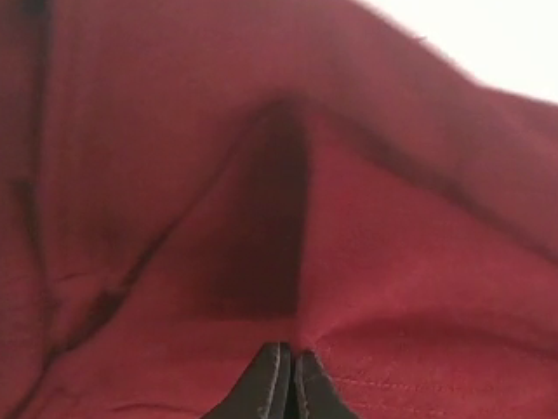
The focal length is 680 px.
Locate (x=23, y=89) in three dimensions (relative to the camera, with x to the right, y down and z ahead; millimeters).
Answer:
(-53, -25, 146)

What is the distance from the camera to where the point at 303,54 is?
0.544 ft

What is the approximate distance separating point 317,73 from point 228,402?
0.09 meters

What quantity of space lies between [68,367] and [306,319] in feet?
0.22

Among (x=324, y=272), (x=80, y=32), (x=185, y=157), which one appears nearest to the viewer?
(x=80, y=32)

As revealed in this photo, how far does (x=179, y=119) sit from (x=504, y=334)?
0.459ft

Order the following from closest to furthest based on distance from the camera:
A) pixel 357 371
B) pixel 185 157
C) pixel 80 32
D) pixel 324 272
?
pixel 80 32
pixel 185 157
pixel 324 272
pixel 357 371

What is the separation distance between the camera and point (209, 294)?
185mm

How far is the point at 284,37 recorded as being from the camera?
6.40 inches

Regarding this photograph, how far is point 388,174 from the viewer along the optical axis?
7.55 inches

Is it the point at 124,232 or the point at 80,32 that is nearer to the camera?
the point at 80,32

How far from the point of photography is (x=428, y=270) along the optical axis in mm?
202

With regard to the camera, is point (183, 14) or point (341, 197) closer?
point (183, 14)

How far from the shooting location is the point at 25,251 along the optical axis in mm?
162

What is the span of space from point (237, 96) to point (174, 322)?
0.06m

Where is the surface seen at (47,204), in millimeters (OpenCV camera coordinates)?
(-53, -1, 157)

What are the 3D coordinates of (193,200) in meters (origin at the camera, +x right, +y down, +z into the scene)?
(-0.021, -0.002, 0.173)

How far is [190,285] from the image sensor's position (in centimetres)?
18.2

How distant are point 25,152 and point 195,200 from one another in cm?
4.2

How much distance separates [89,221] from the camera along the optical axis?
6.44 inches

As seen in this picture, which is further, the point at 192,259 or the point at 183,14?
the point at 192,259

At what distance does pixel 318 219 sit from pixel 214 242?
28 millimetres

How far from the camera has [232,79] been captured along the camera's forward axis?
16.1cm
